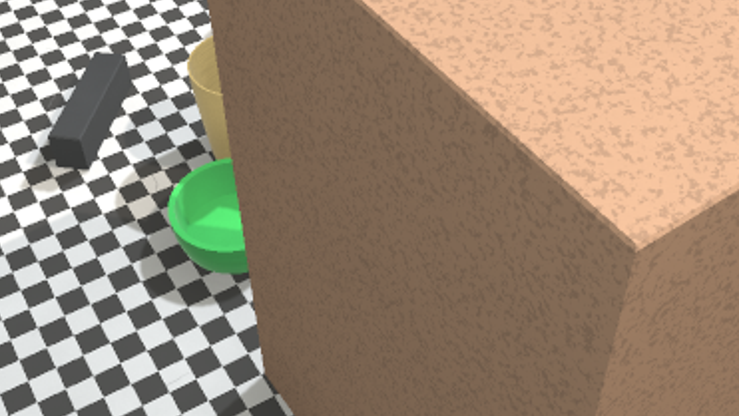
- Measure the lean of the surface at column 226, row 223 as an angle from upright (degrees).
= 90
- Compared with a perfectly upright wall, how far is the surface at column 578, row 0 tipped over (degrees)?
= 90
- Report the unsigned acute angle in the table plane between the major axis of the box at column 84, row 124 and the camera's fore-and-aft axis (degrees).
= 11
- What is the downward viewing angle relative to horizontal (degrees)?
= 48
